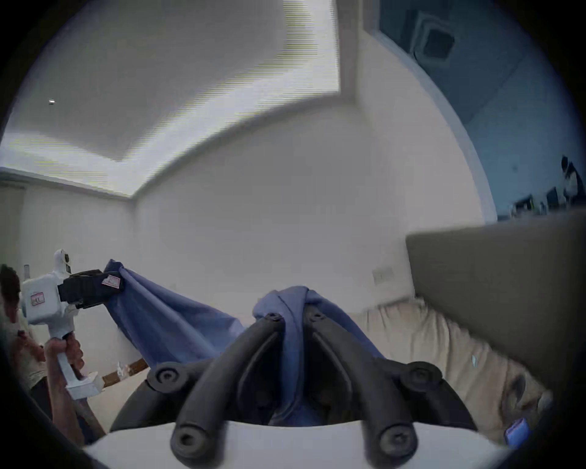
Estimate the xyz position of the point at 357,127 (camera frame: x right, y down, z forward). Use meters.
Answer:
(0.600, -0.997, 1.339)

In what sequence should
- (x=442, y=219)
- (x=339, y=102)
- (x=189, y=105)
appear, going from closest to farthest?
(x=442, y=219), (x=189, y=105), (x=339, y=102)

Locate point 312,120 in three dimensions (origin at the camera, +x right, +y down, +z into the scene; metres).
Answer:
(0.192, -1.097, 1.429)

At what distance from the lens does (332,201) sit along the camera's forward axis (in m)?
1.378

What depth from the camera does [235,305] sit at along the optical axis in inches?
59.45

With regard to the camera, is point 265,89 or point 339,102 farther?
point 339,102

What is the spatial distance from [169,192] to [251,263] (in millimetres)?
1433

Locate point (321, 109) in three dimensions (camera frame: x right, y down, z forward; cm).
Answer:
(28.5, -124.1, 141.3)

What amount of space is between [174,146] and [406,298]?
2.771 m

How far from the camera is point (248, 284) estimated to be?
149.1cm

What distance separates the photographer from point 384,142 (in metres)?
1.182

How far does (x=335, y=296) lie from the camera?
1334 mm

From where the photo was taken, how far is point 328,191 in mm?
1387

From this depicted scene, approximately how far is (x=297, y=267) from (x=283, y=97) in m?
1.592

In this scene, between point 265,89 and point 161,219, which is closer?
point 265,89

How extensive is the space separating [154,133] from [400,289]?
2819 mm

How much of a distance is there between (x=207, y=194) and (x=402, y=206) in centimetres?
183.8

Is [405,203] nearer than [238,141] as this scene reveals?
Yes

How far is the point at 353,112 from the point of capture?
52.95 inches

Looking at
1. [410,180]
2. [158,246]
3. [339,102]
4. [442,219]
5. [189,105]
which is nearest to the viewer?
[442,219]

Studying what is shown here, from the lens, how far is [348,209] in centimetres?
134.9

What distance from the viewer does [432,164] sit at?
70.3cm

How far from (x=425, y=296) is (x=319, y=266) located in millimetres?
876
